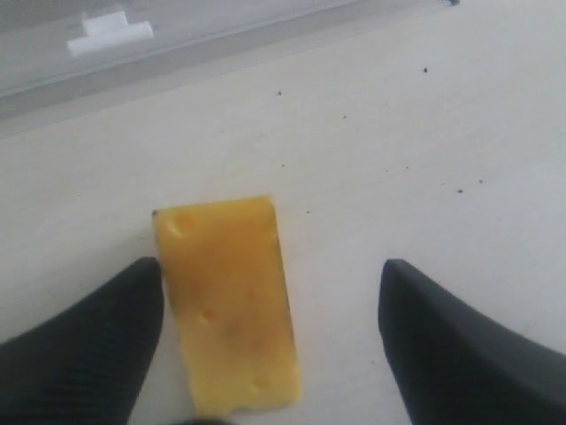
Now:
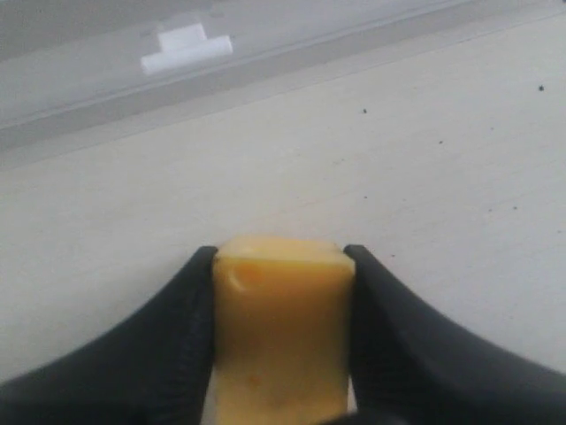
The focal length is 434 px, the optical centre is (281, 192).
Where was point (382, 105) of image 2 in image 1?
[294, 87]
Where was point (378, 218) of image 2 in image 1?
[294, 182]
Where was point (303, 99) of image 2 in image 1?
[224, 84]
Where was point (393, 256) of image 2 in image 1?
[307, 213]
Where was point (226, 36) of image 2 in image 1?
[147, 22]
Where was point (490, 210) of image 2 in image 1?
[386, 170]
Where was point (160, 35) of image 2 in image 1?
[84, 22]
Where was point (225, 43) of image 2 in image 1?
[145, 28]
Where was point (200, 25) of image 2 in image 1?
[122, 12]
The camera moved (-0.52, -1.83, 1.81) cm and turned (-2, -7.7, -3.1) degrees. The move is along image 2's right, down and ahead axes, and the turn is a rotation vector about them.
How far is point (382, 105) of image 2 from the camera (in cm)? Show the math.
In image 1: (294, 87)
Lens distortion: small
With the camera's turn undone = (294, 87) rotated by (2, 7.7, 3.1) degrees = (360, 72)
Parallax in y = 72 - 105 = -33 px
Pixels from centre = 72 - 192 = -120 px
Depth = (focal length * move down - pixels from centre * move ahead) / parallax = (434 * (-1.83) - (-120) * 1.81) / (-33) = (-794.22 - (-217.2)) / (-33) = -577.02 / (-33) = 17.5 cm
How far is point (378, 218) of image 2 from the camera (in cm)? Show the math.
In image 1: (294, 182)
Lens distortion: small
With the camera's turn undone = (294, 182) rotated by (2, 7.7, 3.1) degrees = (354, 169)
Parallax in y = 169 - 218 = -49 px
Pixels from centre = 169 - 192 = -23 px
Depth = (focal length * move down - pixels from centre * move ahead) / parallax = (434 * (-1.83) - (-23) * 1.81) / (-49) = (-794.22 - (-41.63)) / (-49) = -752.59 / (-49) = 15.4 cm
